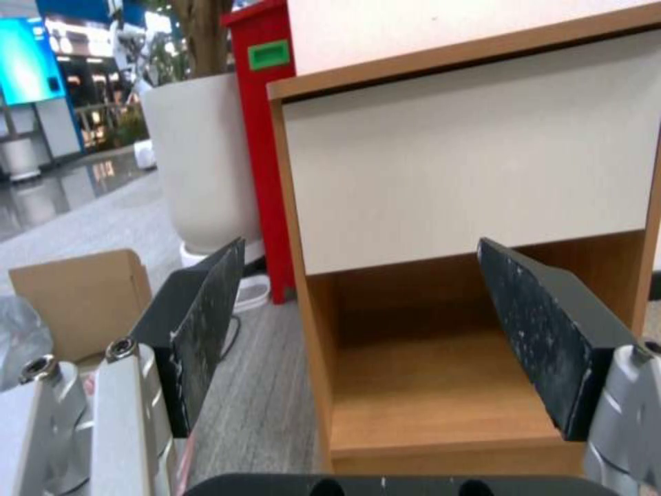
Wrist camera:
What is the depth value of the white round planter at (204,158)?
A) 962 mm
B) 1563 mm
A
how much further back is the point at (259,262) compared to the point at (351,88)
A) 801 mm
B) 510 mm
A
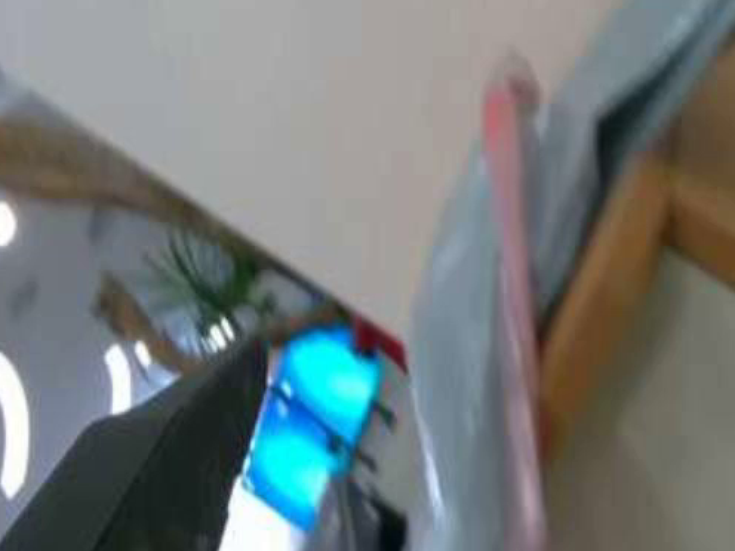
What is the depth value of the hanging bag at (483,391)?
A) 245 mm
B) 131 mm
C) 70 mm
A
how much further back is the point at (319,65) compared to the point at (605,413)
A) 411 mm
B) 732 mm
A
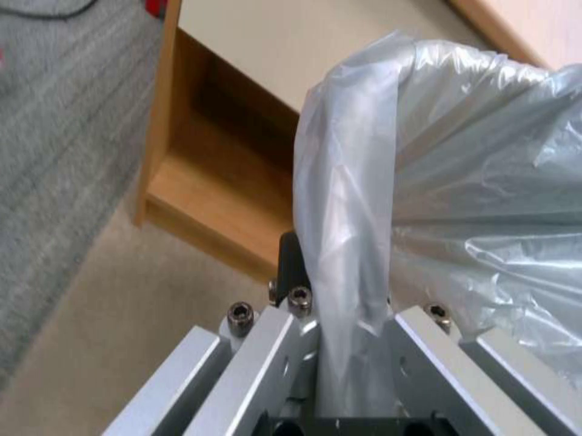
What is the depth value of the table at (200,200)?
A) 895 mm
B) 1673 mm
C) 479 mm
C
